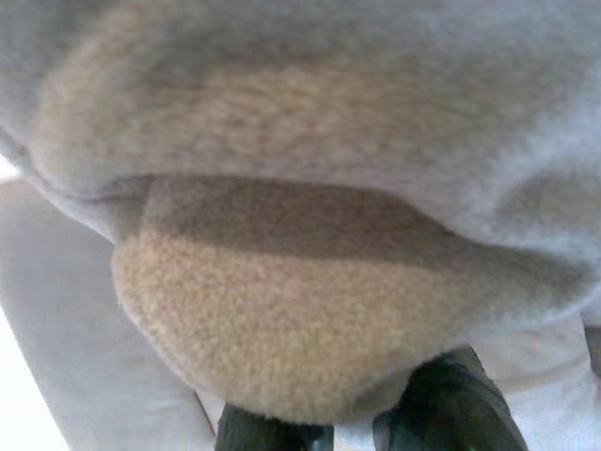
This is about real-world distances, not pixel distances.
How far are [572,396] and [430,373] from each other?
556 mm

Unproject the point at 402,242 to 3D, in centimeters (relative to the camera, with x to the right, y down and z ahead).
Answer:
(1.5, 0.2, 5.7)

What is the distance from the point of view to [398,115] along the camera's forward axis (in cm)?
5.5

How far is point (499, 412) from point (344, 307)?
0.031 meters

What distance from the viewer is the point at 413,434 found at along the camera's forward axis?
62mm

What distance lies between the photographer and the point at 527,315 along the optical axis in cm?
5.8

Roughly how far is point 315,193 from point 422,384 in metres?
0.038

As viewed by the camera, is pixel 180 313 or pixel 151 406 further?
pixel 151 406

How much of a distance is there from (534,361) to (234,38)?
0.579 meters

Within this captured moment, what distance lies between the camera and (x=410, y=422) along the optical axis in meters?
0.064

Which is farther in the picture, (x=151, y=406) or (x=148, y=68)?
(x=151, y=406)

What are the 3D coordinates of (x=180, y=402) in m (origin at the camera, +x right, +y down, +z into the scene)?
(-0.201, 0.289, 0.641)

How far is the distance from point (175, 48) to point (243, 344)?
4.3cm

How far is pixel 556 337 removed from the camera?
1.617ft

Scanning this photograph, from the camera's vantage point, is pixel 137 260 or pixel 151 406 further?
pixel 151 406

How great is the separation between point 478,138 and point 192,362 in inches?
2.08

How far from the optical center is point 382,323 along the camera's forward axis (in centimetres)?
5.5

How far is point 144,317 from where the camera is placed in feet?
0.188

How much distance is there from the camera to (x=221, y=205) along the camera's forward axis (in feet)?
0.190

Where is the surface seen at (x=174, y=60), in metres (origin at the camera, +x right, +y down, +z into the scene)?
(-0.018, -0.024, 0.053)

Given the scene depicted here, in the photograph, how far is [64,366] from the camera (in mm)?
620
